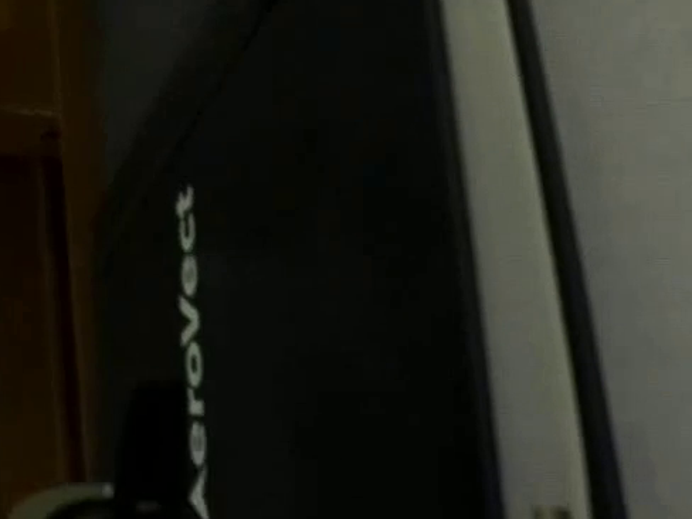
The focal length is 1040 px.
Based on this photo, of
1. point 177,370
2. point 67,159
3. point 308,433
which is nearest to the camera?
point 308,433

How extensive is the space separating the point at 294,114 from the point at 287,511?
6.8 cm

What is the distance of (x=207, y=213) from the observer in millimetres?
219

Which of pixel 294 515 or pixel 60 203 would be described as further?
pixel 60 203

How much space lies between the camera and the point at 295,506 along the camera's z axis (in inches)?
6.77

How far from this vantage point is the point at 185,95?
240 mm

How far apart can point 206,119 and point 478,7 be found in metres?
0.095

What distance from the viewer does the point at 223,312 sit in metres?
0.209

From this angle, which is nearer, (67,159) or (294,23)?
(294,23)

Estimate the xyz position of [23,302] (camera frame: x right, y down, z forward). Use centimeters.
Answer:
(-11.9, 1.6, 37.7)

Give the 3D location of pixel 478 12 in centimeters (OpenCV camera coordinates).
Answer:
(1.7, -3.3, 14.1)

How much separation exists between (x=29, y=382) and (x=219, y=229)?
18.5cm

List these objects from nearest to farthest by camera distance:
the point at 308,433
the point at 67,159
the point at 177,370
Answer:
the point at 308,433
the point at 177,370
the point at 67,159

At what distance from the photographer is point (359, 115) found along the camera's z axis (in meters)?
0.156

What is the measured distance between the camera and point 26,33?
0.359 meters

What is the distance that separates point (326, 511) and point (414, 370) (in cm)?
3.6

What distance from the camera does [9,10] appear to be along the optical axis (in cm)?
30.9

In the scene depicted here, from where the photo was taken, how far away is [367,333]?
0.492 feet

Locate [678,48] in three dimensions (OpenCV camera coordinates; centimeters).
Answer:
(9.3, -5.9, 30.5)

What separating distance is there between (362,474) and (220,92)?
0.322 feet

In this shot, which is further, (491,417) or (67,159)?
(67,159)

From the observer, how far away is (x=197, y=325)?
0.730 ft
